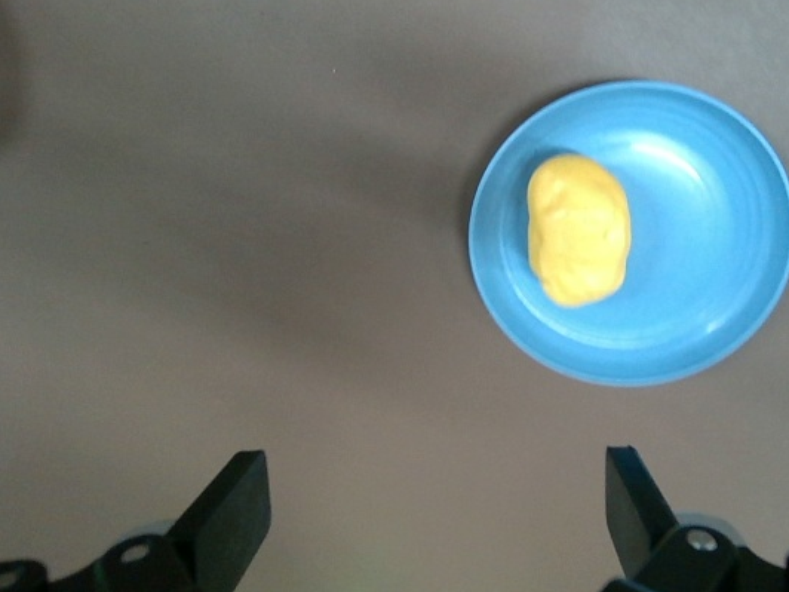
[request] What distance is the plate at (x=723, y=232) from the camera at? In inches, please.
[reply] The camera sees the plate at (x=723, y=232) at a depth of 14.0 inches.
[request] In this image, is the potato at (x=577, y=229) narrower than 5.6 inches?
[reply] yes
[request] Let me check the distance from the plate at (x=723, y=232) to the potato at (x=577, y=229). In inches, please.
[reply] A straight line from the plate at (x=723, y=232) to the potato at (x=577, y=229) would be 4.0 inches long.
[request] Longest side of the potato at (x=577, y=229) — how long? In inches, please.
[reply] In the real world, the longest dimension of the potato at (x=577, y=229) is about 3.5 inches.
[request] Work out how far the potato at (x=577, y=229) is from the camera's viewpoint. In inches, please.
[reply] The scene depth at the potato at (x=577, y=229) is 12.7 inches.
